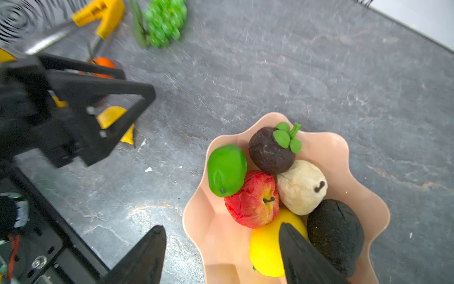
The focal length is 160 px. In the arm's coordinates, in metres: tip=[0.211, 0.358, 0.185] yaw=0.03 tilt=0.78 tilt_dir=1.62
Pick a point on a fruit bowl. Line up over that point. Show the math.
Fruit bowl: pixel (344, 152)
Spot straight below the gripper: (222, 210)
Error right in the image ≈ 0.171 m
Error up in the image ≈ 0.073 m
Image right, in the arm's axes = (cos(yaw), sin(yaw)) = (cos(0.03), sin(0.03)) = (1.000, 0.030)
Image up, in the arm's axes = (-sin(yaw), cos(yaw)) = (-0.030, 1.000)
Move = error right · image right + error up · image up = 0.171 · (1.000, 0.030) + 0.073 · (-0.030, 1.000) = (0.169, 0.078) m
New position = tip + move = (0.211, 0.358) + (0.169, 0.078) = (0.380, 0.436) m
Distance to move = √(0.169² + 0.078²) = 0.186 m
Lined up before moving (within 0.02 m)? 0.186 ≥ 0.02, so no
